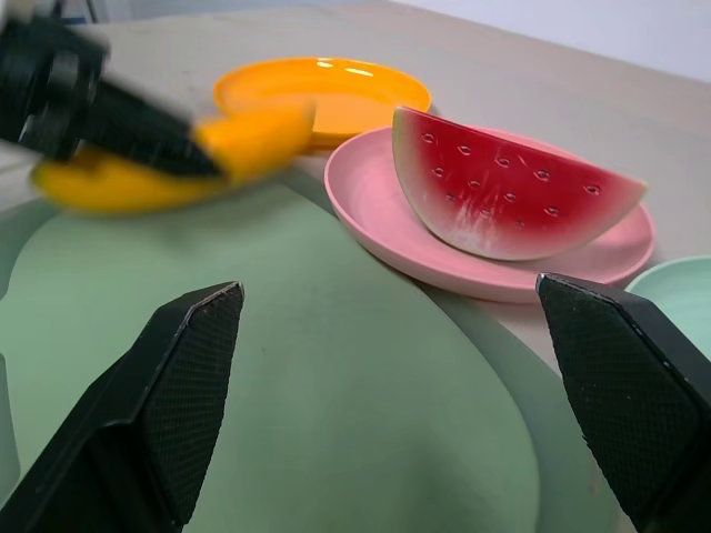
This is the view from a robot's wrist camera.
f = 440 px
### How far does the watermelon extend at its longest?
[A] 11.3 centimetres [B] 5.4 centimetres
A

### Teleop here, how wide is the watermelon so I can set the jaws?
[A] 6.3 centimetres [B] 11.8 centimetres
A

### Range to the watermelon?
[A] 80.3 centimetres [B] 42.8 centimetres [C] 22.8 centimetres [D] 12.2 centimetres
C

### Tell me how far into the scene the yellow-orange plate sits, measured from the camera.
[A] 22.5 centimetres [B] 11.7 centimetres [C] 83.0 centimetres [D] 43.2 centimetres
D

